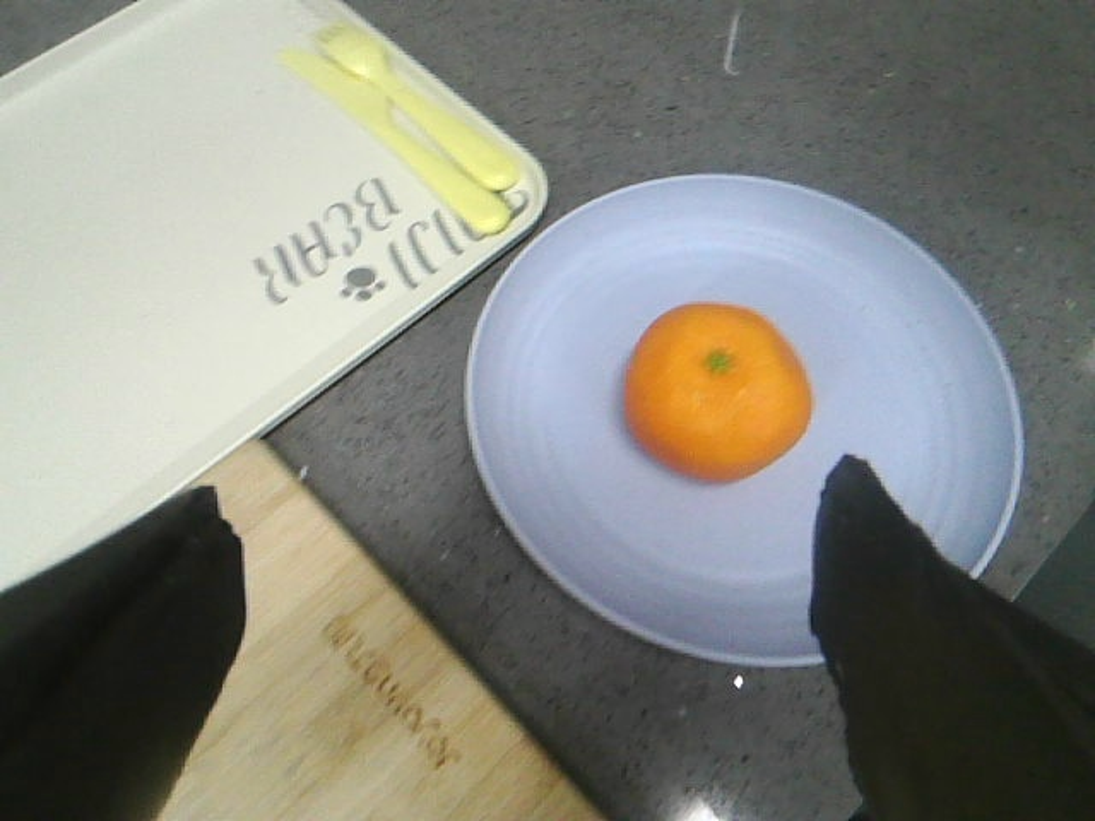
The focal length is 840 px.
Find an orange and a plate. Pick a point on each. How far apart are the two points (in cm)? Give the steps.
Orange: at (716, 389), depth ≈ 31.3 cm
Plate: at (697, 565), depth ≈ 34.0 cm
Difference across the image ≈ 7.2 cm
Depth difference = 34.0 − 31.3 = 2.7 cm
Total distance = √(difference across the image² + depth difference²) = √(7.2² + 2.7²) = 7.7 cm
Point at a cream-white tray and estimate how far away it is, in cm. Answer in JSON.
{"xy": [214, 243], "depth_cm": 41.5}
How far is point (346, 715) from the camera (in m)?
0.306
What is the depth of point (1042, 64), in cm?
45.9
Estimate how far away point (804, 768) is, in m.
0.309
